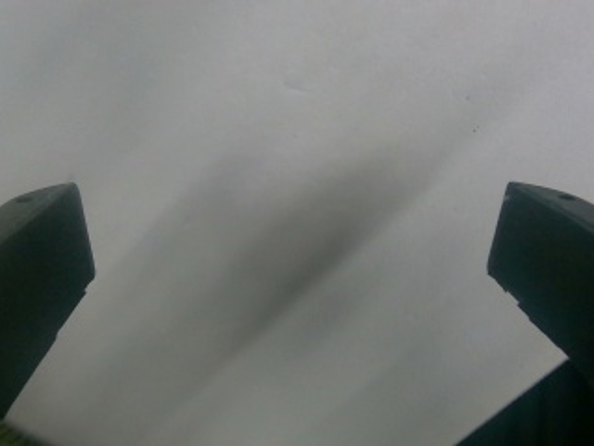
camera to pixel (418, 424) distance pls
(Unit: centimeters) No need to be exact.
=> About 16 cm
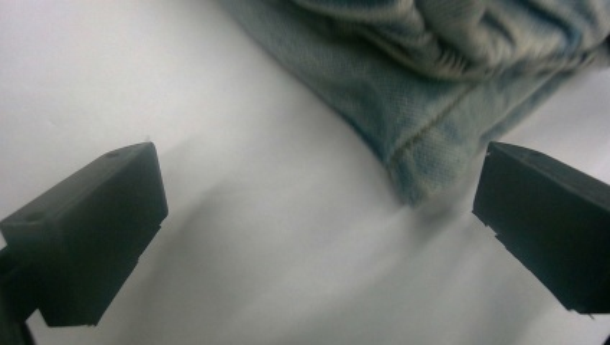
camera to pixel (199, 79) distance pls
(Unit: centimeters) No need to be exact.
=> About 11 cm
